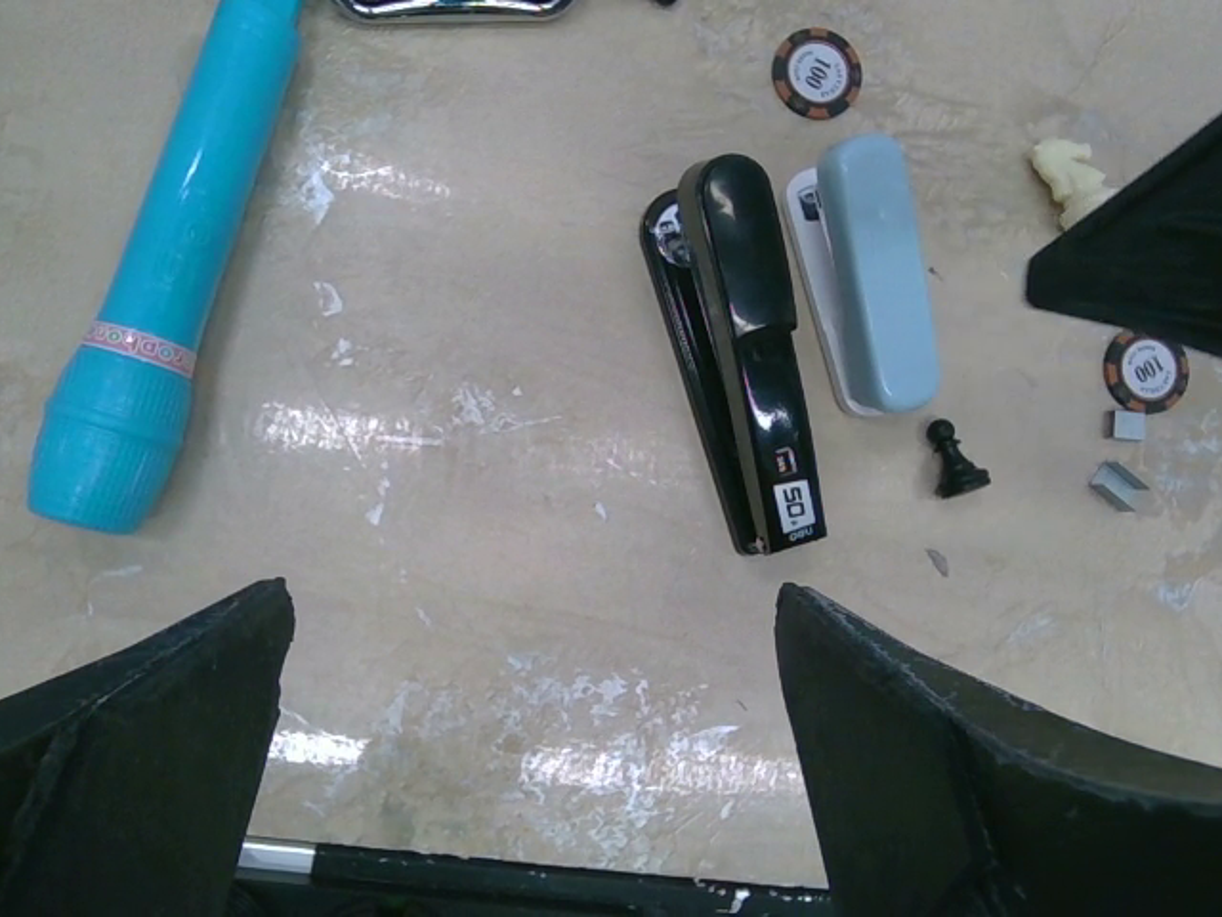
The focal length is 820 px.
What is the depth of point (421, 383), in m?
0.330
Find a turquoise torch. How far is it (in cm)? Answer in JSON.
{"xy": [117, 402], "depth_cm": 27.6}
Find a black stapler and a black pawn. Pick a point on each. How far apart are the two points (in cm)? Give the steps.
Black stapler: at (709, 234), depth ~ 27.7 cm
Black pawn: at (967, 478), depth ~ 33.6 cm
Offset across the image ~ 14.2 cm
Depth offset = 33.6 - 27.7 = 5.9 cm
Total distance = sqrt(offset across the image**2 + depth offset**2) = sqrt(14.2**2 + 5.9**2) = 15.4 cm
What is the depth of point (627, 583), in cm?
33.5
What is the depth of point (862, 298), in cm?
30.7
